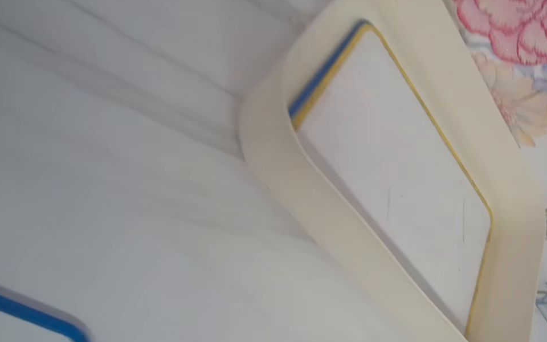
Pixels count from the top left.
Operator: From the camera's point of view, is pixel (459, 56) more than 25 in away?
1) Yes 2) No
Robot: 2
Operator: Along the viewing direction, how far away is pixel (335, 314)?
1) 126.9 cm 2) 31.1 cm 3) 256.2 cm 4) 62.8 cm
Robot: 2
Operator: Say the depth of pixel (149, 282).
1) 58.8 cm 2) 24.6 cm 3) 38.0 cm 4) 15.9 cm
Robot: 2
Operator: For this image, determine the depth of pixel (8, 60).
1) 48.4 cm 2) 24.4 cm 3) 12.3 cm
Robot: 2
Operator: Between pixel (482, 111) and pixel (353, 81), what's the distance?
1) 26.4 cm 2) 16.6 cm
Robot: 2
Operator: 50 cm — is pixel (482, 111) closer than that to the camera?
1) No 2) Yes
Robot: 2
